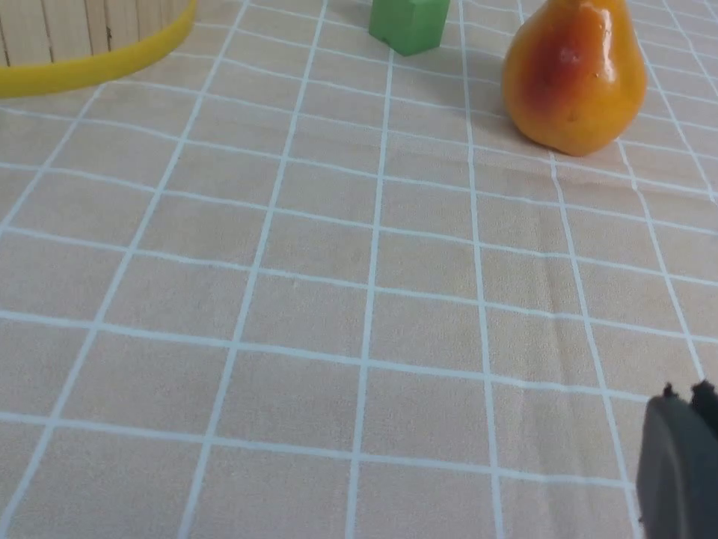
What is the range offset of the surface at (429, 325) behind the surface at (538, 496)?
a: 0.048 metres
b: 0.088 metres
a
What is the range offset of the surface at (473, 210) behind the surface at (467, 403)?
a: 0.023 metres
b: 0.043 metres
c: 0.152 metres
d: 0.081 metres
d
At what distance from the camera does the surface at (10, 294) appear?
a: 0.126 metres
b: 0.259 metres
b
How much distance separates the camera from the surface at (193, 228)?
a: 1.192 metres
b: 0.296 metres
c: 0.148 metres
d: 0.594 metres
b
If you stretched a string from the surface at (193, 228) straight to the surface at (322, 354), how long would it be?
a: 0.605 metres
b: 0.084 metres
c: 0.163 metres
d: 0.314 metres
b
Depth estimate for the surface at (322, 354), please.
a: 0.258 metres
b: 0.391 metres
c: 0.170 metres
d: 0.592 metres
a
